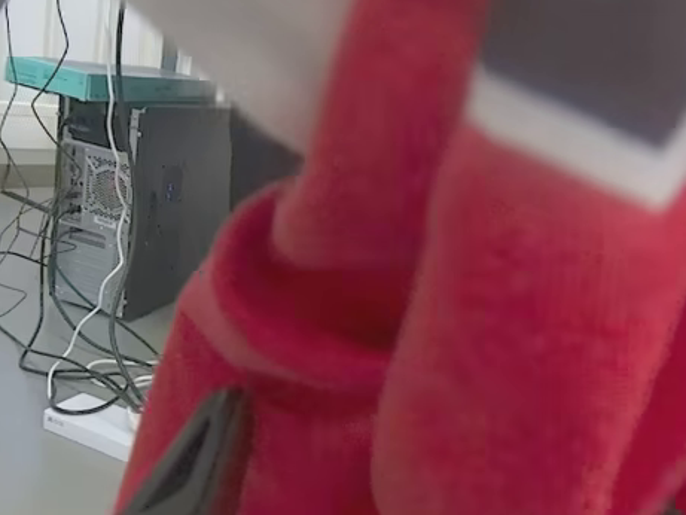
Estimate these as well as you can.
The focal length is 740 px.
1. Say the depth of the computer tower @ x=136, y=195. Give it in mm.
About 1422 mm.
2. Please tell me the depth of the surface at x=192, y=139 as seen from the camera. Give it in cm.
Maybe 151.8 cm.
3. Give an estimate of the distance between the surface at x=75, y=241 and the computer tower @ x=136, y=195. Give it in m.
Around 0.149 m.
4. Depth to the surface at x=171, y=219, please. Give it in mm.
Approximately 1540 mm.
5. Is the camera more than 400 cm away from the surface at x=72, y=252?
no
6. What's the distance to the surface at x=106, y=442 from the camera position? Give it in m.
I'd estimate 1.057 m.
